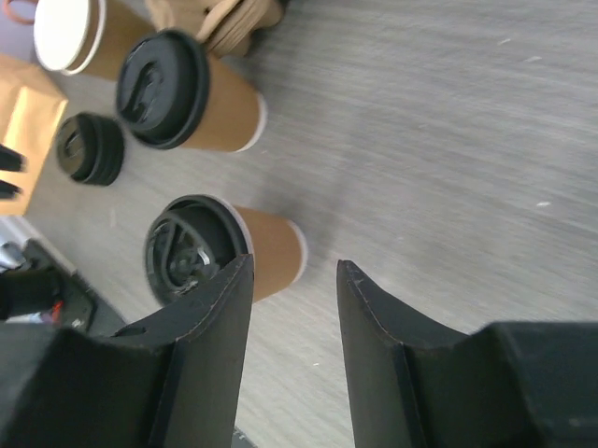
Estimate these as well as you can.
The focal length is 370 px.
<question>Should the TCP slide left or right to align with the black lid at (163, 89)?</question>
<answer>left</answer>
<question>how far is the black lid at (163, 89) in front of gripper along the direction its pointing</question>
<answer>5.9 inches</answer>
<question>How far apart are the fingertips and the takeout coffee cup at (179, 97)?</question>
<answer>6.4 inches</answer>
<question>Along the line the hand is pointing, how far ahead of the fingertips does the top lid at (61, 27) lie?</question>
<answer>10.1 inches</answer>
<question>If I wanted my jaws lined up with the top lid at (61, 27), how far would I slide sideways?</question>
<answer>8.3 inches left</answer>
